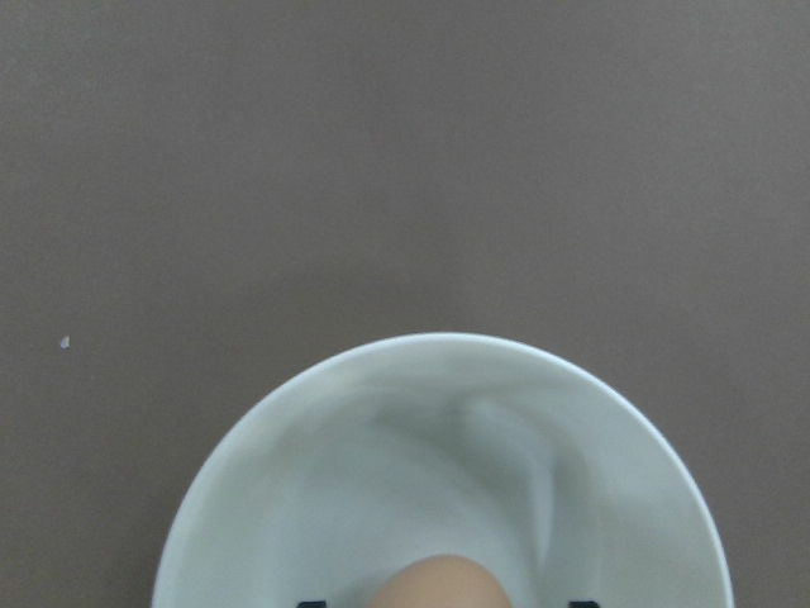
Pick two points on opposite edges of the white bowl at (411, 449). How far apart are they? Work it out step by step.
Physical span ~ 10.2 cm
Edge pixels: (201, 470), (686, 470)
Apparent span = 686 - 201 = 485 px
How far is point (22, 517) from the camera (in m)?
0.162
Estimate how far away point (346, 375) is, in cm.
13.3
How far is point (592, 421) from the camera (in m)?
0.138
